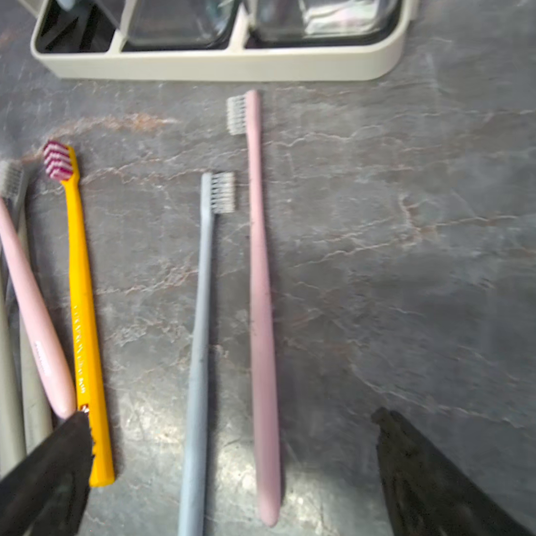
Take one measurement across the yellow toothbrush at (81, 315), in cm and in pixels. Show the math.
Real size ≈ 17.6 cm
Edges: (58, 143), (104, 485)
Size in pixels = √((104 - 58)² + (485 - 143)²) = 345 px
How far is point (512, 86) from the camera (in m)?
0.142
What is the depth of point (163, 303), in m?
0.174
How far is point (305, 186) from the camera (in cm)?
16.2
